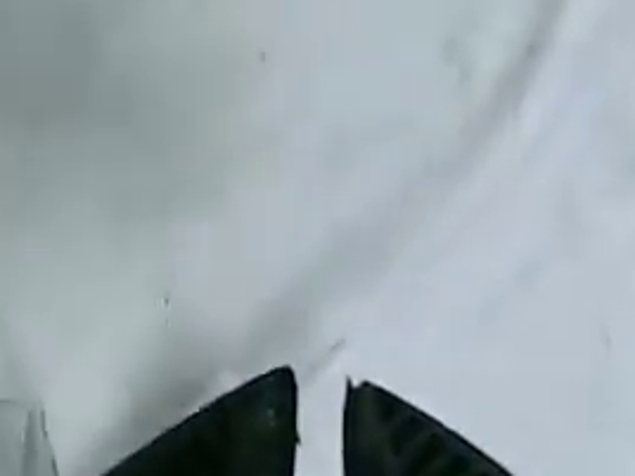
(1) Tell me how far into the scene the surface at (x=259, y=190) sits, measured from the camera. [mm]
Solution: 182 millimetres.
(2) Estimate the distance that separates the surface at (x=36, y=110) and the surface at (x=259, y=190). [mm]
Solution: 38 millimetres.
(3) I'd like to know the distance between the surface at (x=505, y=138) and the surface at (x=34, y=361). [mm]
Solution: 88 millimetres.
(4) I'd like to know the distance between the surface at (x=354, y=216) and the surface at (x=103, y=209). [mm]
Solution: 42 millimetres.
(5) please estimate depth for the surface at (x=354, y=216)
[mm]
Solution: 184 millimetres.
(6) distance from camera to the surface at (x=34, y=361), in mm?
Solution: 179 millimetres.
